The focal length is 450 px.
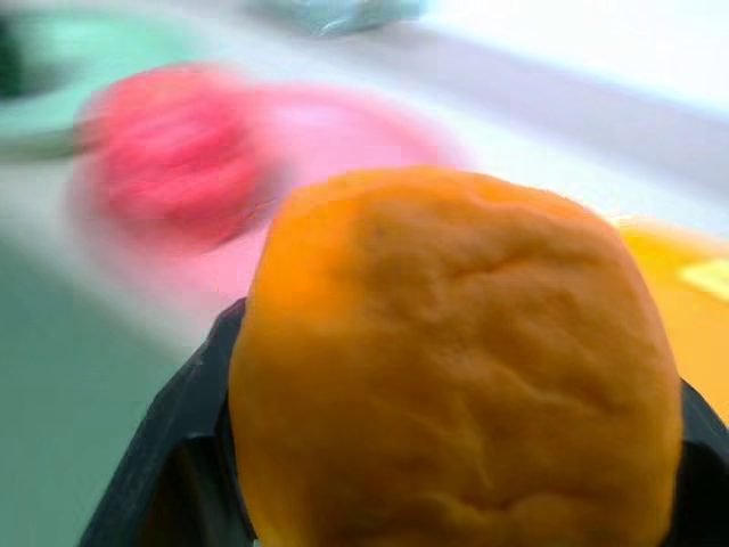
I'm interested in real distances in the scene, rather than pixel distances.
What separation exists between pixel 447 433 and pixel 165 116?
0.184 metres

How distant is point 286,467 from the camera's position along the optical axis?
0.188ft

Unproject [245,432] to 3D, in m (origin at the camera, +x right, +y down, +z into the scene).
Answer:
(-0.015, 0.022, 0.061)

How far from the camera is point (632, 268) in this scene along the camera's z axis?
0.063m

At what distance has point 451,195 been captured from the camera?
0.063 meters

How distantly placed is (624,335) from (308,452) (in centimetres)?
4.3

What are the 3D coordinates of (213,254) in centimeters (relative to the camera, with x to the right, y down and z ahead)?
(-6.8, -0.9, 21.0)

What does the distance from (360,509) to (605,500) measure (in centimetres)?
3.0

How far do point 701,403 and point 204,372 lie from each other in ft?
0.238

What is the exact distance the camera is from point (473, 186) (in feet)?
0.215

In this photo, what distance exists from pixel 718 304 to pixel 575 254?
0.741 feet

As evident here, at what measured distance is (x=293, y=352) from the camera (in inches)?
2.25

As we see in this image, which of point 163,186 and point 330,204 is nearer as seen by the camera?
point 330,204

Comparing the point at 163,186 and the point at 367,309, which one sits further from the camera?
the point at 163,186

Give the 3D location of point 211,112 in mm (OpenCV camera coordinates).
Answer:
(-64, -70, 195)

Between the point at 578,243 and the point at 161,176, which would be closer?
the point at 578,243

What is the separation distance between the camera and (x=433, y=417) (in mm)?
54

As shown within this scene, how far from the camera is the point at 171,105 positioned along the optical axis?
0.191 meters

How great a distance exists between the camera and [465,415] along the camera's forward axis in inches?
2.15

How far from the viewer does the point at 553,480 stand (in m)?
0.055

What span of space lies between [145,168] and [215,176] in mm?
28
